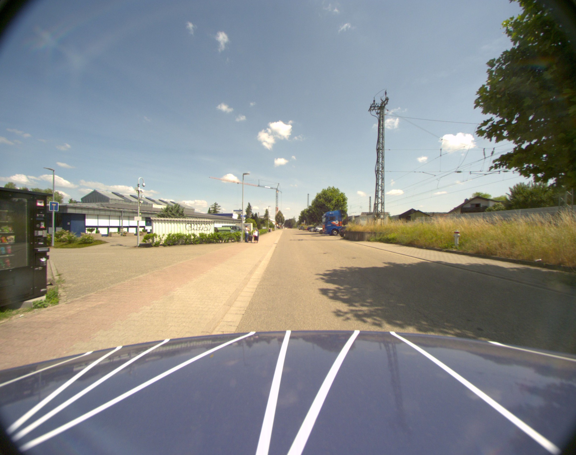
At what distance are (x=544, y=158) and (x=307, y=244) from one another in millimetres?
15306

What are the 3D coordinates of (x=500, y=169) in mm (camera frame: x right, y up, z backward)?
(6381, 1830, -6109)

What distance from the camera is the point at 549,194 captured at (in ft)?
17.9

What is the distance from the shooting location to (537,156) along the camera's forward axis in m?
4.90

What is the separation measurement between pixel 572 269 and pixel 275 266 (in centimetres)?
955

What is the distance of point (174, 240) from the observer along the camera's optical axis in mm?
15566

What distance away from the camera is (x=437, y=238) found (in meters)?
12.5

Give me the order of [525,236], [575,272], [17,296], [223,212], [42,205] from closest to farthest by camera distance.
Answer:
[17,296] → [42,205] → [575,272] → [525,236] → [223,212]

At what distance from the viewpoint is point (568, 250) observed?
648cm

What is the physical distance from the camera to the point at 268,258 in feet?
34.9

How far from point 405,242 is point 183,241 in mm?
16748

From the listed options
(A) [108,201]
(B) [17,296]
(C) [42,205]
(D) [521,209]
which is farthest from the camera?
(A) [108,201]

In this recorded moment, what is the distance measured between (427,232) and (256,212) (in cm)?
4703

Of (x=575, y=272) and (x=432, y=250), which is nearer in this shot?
(x=575, y=272)

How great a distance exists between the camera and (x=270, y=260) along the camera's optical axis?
10.1m

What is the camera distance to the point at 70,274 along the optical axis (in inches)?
259

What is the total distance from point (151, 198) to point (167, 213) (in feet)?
61.2

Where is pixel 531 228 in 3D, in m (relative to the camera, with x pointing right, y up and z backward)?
(10.06, 0.05, -8.39)

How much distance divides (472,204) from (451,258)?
60.1 meters

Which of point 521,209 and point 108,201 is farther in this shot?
point 108,201

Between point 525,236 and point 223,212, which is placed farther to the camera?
point 223,212

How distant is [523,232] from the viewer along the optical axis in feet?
27.1

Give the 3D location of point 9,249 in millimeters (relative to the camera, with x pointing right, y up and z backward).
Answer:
(-4629, -326, -3344)
